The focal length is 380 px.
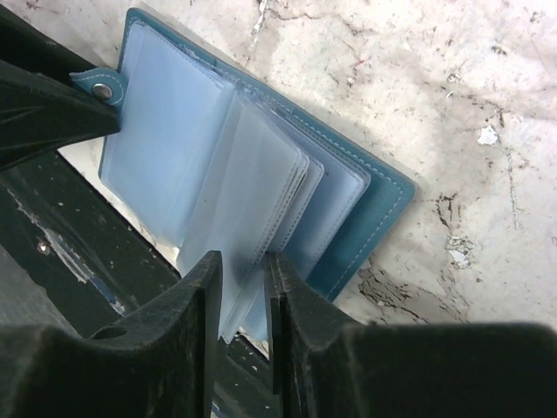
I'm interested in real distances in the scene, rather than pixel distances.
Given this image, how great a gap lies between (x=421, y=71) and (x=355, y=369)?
12.8 centimetres

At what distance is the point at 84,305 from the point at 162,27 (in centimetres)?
20.9

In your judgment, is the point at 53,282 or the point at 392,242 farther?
the point at 53,282

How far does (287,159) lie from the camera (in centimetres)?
14.2

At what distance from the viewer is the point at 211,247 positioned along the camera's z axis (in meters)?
0.176

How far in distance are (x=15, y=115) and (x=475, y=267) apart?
20.1 centimetres

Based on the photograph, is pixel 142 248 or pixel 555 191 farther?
pixel 142 248

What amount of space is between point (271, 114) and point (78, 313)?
0.767 ft

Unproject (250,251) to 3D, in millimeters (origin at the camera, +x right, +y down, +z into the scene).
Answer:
(-12, 18, 158)

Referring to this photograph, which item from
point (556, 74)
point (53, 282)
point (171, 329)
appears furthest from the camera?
point (53, 282)

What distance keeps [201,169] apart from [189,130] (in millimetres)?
19

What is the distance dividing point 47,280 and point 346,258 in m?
0.257

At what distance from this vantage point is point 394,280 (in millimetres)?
161

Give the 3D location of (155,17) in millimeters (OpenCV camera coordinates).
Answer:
(-60, -94, 183)

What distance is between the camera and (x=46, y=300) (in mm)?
306

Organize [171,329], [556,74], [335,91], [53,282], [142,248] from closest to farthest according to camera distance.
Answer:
[171,329] < [556,74] < [335,91] < [142,248] < [53,282]

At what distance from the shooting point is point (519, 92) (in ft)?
0.409

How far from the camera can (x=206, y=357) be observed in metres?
0.100

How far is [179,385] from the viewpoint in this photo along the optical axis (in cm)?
6.6

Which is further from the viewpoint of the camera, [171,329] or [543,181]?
[543,181]

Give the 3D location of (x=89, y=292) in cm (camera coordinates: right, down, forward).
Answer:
(-14.0, 6.2, 27.2)

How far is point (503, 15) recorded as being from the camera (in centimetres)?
12.1

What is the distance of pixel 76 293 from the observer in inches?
11.02
